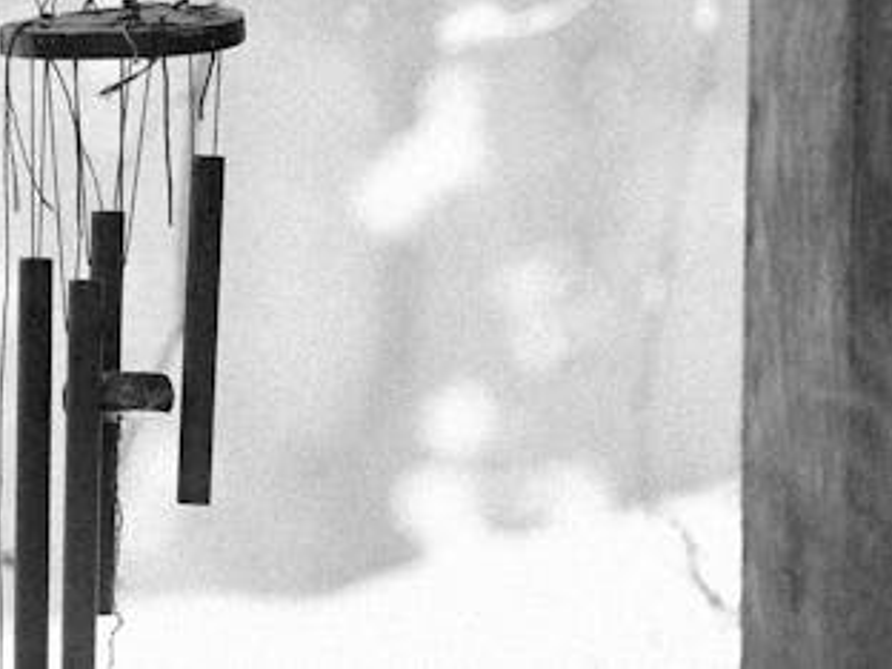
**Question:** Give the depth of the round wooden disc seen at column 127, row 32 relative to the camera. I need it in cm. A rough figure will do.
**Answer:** Roughly 128 cm.

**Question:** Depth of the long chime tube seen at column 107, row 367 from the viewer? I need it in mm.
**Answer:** The depth is 1375 mm.

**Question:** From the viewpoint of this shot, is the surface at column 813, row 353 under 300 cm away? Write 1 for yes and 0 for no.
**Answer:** 1

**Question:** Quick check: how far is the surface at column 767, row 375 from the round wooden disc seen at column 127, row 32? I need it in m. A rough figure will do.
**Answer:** About 0.23 m, straight-line.

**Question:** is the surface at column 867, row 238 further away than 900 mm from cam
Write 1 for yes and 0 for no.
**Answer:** 1

